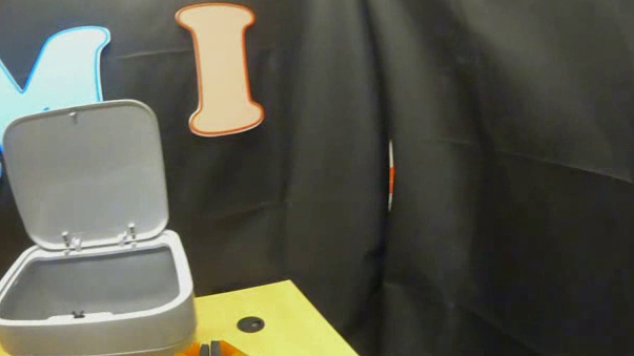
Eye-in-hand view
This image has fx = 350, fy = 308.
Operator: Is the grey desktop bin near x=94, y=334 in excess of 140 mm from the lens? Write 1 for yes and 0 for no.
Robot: 1
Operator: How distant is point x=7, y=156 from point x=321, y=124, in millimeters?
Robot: Roughly 606 mm in a straight line.
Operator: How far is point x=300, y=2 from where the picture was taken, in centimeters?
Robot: It's roughly 68.6 cm from the lens.
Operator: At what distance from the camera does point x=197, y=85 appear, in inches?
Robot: Roughly 23.4 in from the viewpoint.
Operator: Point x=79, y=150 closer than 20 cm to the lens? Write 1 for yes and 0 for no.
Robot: 0
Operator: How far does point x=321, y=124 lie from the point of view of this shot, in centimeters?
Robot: About 74.2 cm from the camera.
